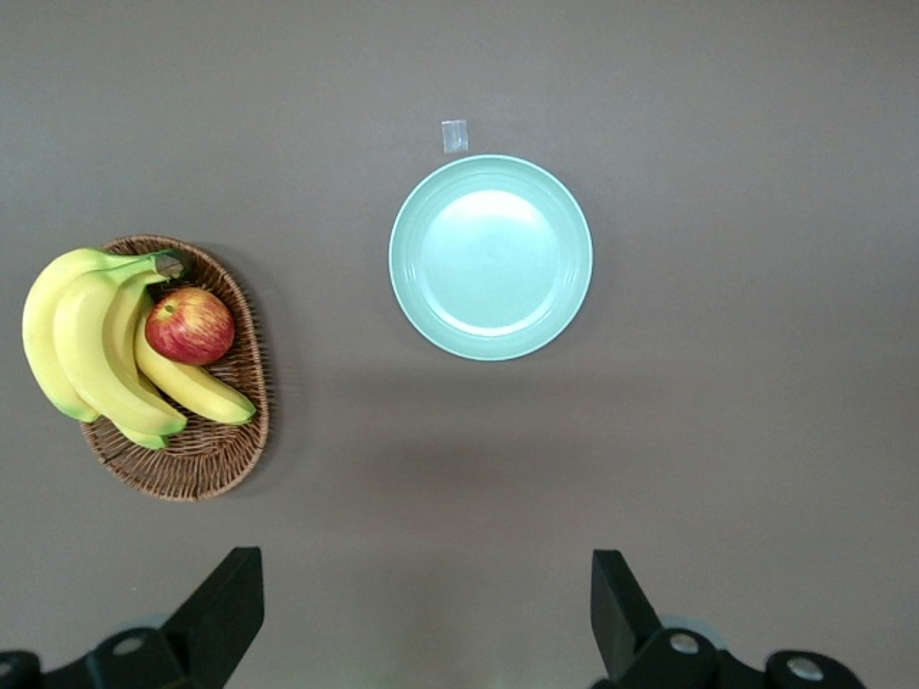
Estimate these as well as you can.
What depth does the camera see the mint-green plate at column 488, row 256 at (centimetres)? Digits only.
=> 55.6
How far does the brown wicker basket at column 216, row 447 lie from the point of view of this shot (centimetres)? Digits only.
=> 60.3
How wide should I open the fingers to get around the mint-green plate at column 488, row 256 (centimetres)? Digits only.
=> 19.8
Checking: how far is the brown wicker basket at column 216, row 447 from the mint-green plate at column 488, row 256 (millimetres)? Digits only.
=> 359
